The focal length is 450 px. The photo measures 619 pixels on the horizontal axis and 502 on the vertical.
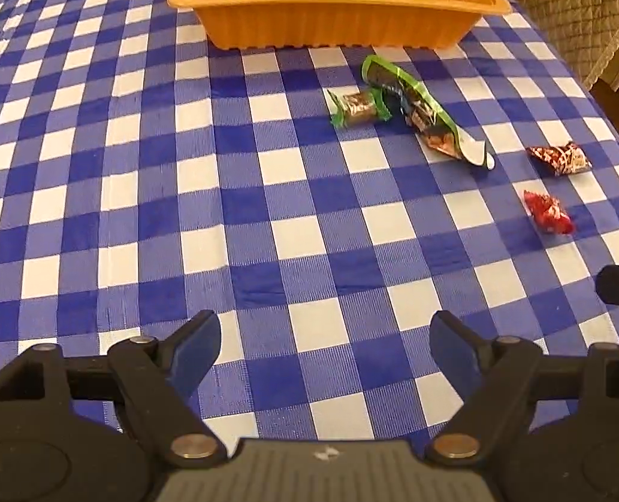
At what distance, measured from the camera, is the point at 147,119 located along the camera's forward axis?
30.3 centimetres

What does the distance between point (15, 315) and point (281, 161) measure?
0.658ft

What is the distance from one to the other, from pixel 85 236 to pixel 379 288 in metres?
0.182

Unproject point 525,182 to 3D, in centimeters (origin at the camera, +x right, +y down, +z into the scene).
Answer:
(15.5, -4.7, 29.1)

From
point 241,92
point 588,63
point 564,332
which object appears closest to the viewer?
point 564,332

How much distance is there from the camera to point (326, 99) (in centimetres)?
32.0

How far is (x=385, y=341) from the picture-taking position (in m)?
0.236

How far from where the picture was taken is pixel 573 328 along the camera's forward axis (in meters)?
0.240

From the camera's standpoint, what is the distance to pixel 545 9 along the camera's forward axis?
0.777m

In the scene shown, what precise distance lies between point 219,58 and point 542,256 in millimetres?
288

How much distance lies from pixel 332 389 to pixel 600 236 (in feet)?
0.714

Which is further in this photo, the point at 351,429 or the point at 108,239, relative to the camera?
the point at 108,239

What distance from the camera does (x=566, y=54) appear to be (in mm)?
764

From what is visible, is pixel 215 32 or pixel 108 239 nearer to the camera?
pixel 108 239

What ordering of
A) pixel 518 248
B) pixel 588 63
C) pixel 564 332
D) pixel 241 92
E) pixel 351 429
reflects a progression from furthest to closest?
pixel 588 63 > pixel 241 92 > pixel 518 248 > pixel 564 332 > pixel 351 429

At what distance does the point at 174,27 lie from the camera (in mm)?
359

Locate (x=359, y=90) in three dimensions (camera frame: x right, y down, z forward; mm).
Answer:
(38, -123, 326)

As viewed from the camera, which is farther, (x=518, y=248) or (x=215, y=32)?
(x=215, y=32)

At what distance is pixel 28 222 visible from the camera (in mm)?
260

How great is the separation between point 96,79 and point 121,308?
21.0 centimetres

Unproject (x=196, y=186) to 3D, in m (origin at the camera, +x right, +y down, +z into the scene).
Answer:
(-0.072, -0.040, 0.276)

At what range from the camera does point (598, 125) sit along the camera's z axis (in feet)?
1.076

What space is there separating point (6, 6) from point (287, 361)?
0.532 m
